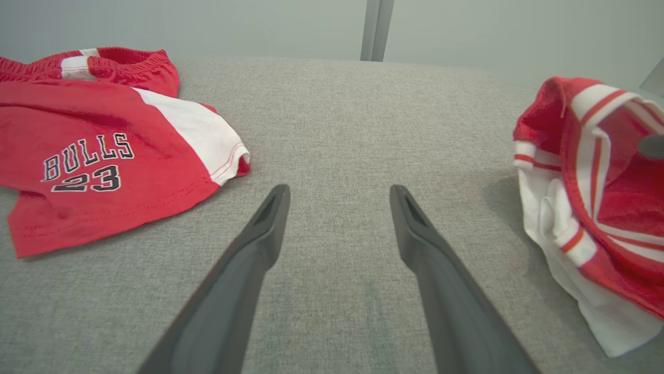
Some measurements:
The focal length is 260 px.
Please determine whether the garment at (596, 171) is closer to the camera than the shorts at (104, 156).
yes
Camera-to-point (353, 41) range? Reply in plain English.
It's 67.6 cm away.
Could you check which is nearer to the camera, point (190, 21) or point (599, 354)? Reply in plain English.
That would be point (599, 354).
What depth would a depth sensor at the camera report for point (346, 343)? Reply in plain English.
Depth: 12.7 cm.
